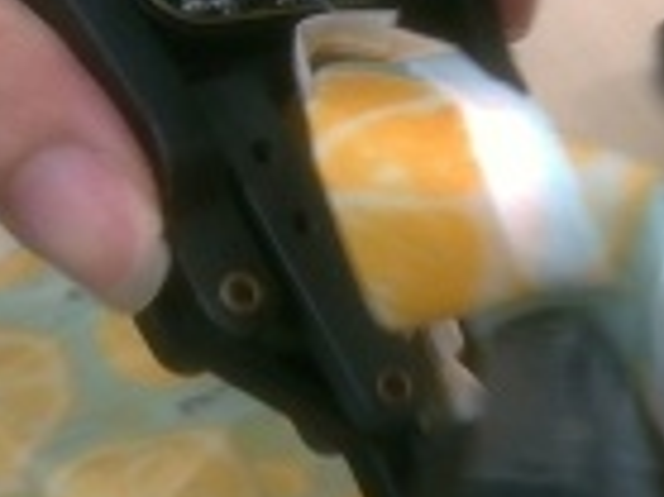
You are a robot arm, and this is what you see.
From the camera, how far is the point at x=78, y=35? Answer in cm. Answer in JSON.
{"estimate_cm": 14.1}
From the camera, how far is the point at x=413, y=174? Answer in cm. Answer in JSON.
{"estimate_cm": 10.6}
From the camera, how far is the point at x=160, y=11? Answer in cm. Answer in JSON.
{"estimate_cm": 14.4}
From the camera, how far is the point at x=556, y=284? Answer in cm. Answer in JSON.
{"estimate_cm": 10.5}
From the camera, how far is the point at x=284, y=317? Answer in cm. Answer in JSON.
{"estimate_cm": 15.3}
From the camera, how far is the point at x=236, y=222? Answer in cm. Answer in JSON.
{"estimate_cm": 15.0}
